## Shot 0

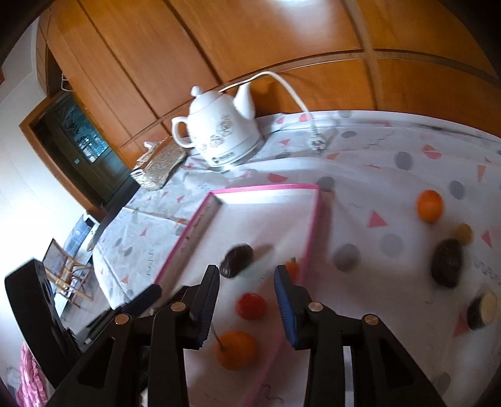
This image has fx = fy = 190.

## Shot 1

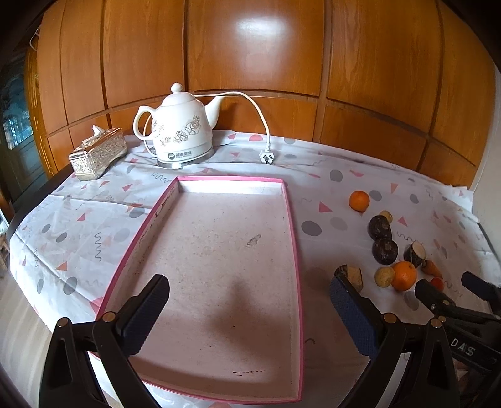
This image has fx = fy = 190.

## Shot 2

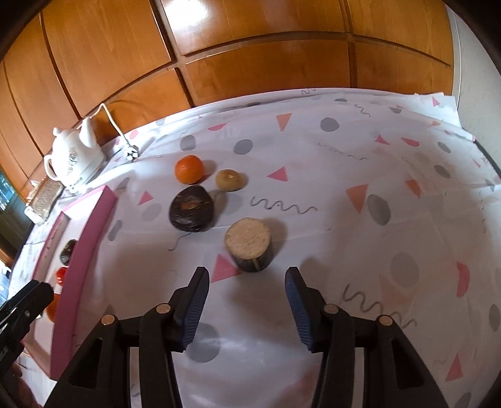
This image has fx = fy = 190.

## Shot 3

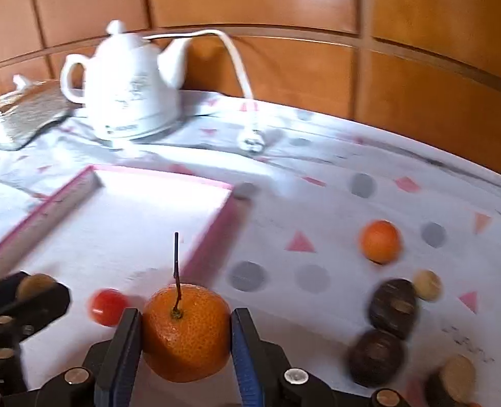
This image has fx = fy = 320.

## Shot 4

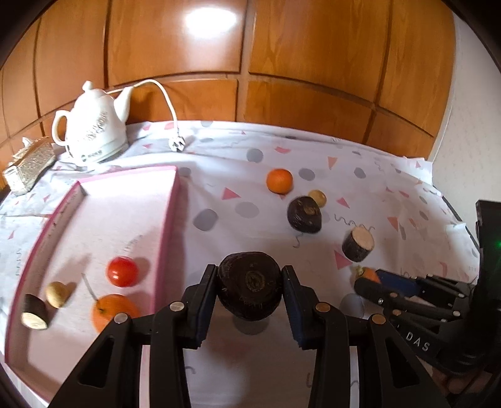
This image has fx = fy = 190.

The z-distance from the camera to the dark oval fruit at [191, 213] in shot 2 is 0.181 meters.
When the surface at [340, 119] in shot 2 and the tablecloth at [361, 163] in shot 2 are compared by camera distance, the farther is the surface at [340, 119] in shot 2.
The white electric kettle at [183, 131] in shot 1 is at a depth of 0.371 meters.
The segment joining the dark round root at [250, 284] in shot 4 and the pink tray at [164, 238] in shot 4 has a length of 0.104 meters.
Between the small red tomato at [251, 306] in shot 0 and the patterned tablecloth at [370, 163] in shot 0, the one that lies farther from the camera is the patterned tablecloth.
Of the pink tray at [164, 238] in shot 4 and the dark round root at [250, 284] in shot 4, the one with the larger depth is the pink tray.
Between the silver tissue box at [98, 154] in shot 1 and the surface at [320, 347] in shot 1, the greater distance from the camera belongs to the silver tissue box at [98, 154] in shot 1.
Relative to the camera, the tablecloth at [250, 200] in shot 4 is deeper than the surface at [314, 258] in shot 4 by 0.060 meters.
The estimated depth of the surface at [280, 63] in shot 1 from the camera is 0.378 meters.
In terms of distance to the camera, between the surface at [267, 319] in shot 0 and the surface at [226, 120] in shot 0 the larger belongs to the surface at [226, 120] in shot 0.
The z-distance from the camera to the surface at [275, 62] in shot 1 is 0.377 meters.
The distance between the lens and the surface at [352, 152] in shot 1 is 0.475 meters.
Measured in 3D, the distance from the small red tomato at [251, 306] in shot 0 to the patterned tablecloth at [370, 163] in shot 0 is 0.256 meters.
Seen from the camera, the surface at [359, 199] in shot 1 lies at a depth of 0.299 meters.
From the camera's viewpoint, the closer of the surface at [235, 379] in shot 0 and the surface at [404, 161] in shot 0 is the surface at [235, 379] in shot 0.
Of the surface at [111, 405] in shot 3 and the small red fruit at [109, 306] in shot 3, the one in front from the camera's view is the surface at [111, 405] in shot 3.
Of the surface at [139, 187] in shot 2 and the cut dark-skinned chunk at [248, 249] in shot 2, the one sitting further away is the surface at [139, 187] in shot 2.
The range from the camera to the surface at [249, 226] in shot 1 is 0.268 meters.
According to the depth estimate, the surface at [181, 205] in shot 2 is 0.186 meters from the camera.
